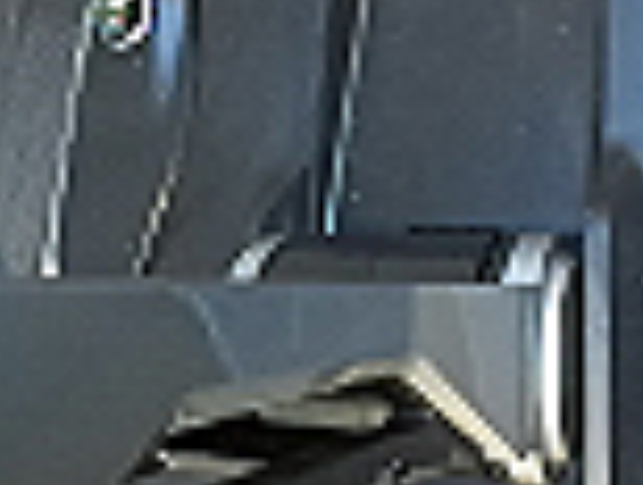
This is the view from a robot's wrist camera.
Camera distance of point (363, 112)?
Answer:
Close to 507 mm.
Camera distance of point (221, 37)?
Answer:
Close to 556 mm.
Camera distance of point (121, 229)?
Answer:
Close to 570 mm.
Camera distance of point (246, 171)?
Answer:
Close to 527 mm.
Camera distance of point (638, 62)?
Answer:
Close to 389 mm.
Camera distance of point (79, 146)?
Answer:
Close to 602 mm.
